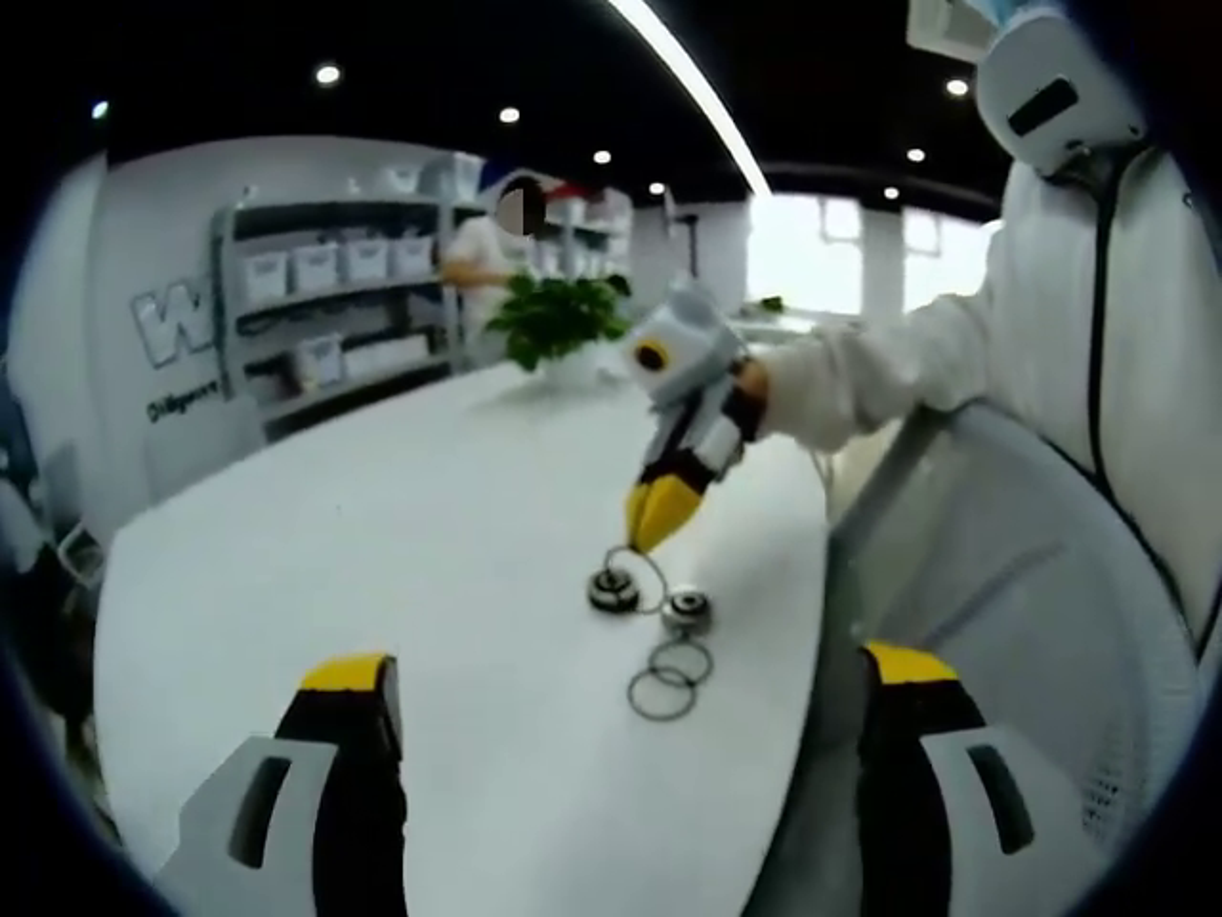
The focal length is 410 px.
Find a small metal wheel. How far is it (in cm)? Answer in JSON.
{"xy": [613, 593], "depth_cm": 30.5}
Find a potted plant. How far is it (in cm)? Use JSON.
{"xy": [554, 319], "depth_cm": 86.4}
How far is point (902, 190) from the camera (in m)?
3.33
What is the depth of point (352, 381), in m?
1.96
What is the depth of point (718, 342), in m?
0.27
